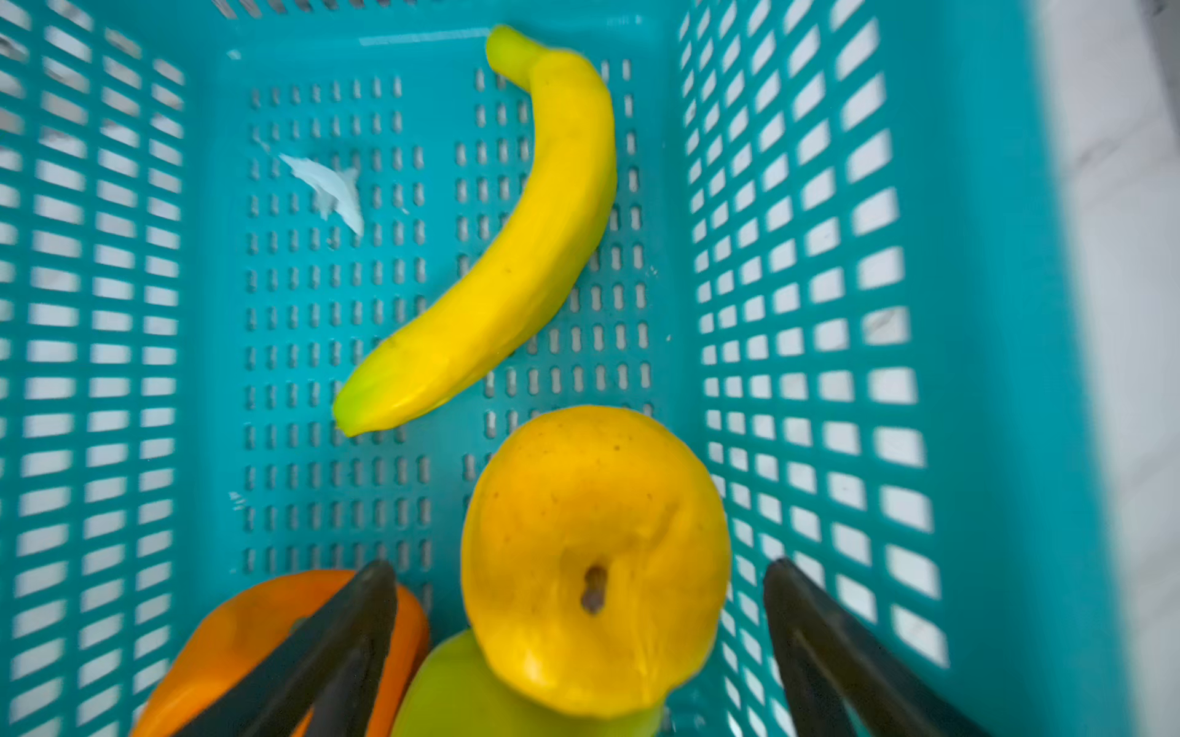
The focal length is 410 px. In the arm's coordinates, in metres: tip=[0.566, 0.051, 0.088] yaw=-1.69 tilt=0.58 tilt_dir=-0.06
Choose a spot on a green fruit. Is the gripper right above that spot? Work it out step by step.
Green fruit: at (461, 702)
Spot straight below the gripper: (570, 576)
Gap right in the image ≈ -0.028 m
Gap up in the image ≈ -0.034 m
Image right, in the arm's axes = (cos(yaw), sin(yaw)) = (cos(-1.69), sin(-1.69)) = (-0.119, -0.993)
Image up, in the arm's axes = (-sin(yaw), cos(yaw)) = (0.993, -0.119)
Move = gap right · image right + gap up · image up = -0.028 · (-0.119, -0.993) + (-0.034) · (0.993, -0.119) = (-0.030, 0.032) m
Goal = tip + move = (0.566, 0.051) + (-0.030, 0.032) = (0.536, 0.083) m
Distance to move = √((-0.030)² + 0.032²) = 0.044 m
Lined up (within 0.02 m)? 0.044 ≥ 0.02, so no
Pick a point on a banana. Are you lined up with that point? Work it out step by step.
Banana: at (501, 303)
Spot straight below the gripper: (570, 576)
Gap right in the image ≈ -0.025 m
Gap up in the image ≈ 0.071 m
Image right, in the arm's axes = (cos(yaw), sin(yaw)) = (cos(-1.69), sin(-1.69)) = (-0.119, -0.993)
Image up, in the arm's axes = (-sin(yaw), cos(yaw)) = (0.993, -0.119)
Move = gap right · image right + gap up · image up = -0.025 · (-0.119, -0.993) + 0.071 · (0.993, -0.119) = (0.073, 0.016) m
Goal = tip + move = (0.566, 0.051) + (0.073, 0.016) = (0.639, 0.067) m
Distance to move = √(0.073² + 0.016²) = 0.075 m
Lined up (within 0.02 m)? 0.075 ≥ 0.02, so no
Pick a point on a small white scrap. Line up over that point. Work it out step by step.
Small white scrap: at (334, 185)
Spot straight below the gripper: (570, 576)
Gap right in the image ≈ -0.098 m
Gap up in the image ≈ 0.121 m
Image right, in the arm's axes = (cos(yaw), sin(yaw)) = (cos(-1.69), sin(-1.69)) = (-0.119, -0.993)
Image up, in the arm's axes = (-sin(yaw), cos(yaw)) = (0.993, -0.119)
Move = gap right · image right + gap up · image up = -0.098 · (-0.119, -0.993) + 0.121 · (0.993, -0.119) = (0.132, 0.083) m
Goal = tip + move = (0.566, 0.051) + (0.132, 0.083) = (0.698, 0.134) m
Distance to move = √(0.132² + 0.083²) = 0.156 m
Already lined up (within 0.02 m)? 0.156 ≥ 0.02, so no
